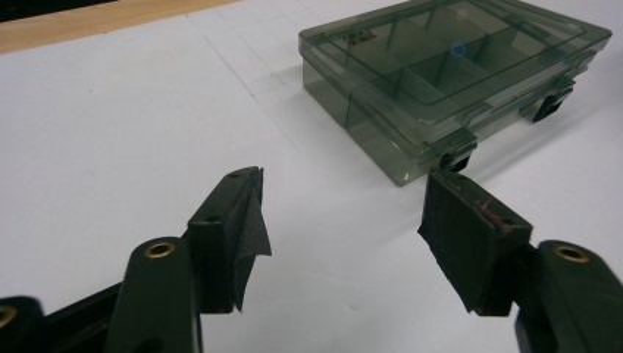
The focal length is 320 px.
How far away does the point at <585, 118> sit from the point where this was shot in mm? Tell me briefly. Estimated at 273mm.
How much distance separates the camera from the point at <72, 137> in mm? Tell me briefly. 227mm.
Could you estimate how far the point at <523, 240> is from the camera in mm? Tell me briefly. Approximately 69mm.
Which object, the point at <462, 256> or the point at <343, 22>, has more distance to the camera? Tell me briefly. Farther: the point at <343, 22>
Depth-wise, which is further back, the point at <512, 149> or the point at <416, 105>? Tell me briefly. My answer is the point at <512, 149>.
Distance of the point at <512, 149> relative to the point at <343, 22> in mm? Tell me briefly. I get 165mm.
